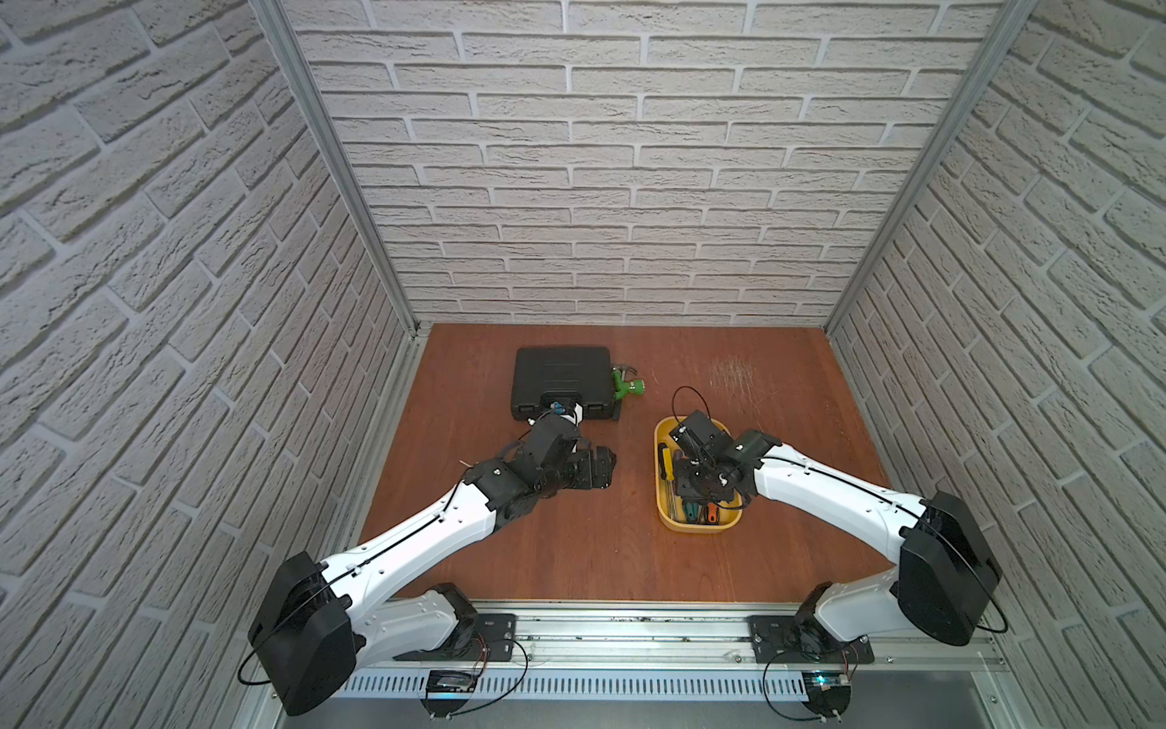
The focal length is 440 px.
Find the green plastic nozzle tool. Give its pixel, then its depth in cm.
(622, 388), 106.6 cm
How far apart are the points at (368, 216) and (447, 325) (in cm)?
35.0
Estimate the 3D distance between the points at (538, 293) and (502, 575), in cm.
69.3
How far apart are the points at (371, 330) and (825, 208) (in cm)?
110.3
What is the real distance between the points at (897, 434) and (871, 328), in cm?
27.0
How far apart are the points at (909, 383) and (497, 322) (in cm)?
102.2
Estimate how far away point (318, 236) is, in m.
0.86
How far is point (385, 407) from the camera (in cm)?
111.7
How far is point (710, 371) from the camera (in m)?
1.14
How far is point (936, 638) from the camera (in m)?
0.46
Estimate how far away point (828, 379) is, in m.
1.13
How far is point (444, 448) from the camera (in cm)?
99.4
